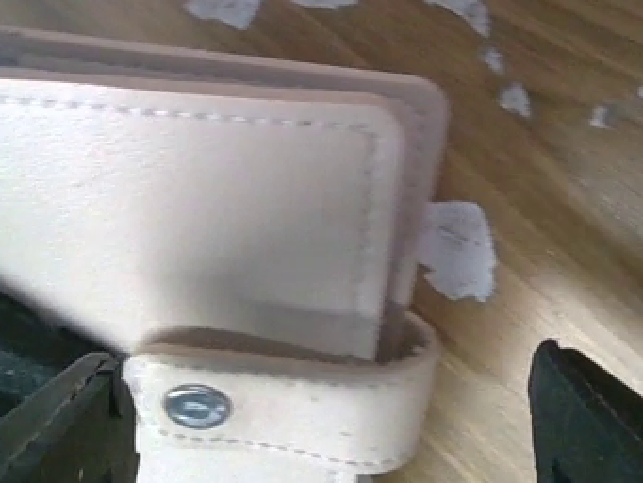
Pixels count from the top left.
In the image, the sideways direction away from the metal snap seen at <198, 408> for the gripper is right.
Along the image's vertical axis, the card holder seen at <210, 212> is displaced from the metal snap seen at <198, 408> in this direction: up.
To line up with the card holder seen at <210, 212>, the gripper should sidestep left.
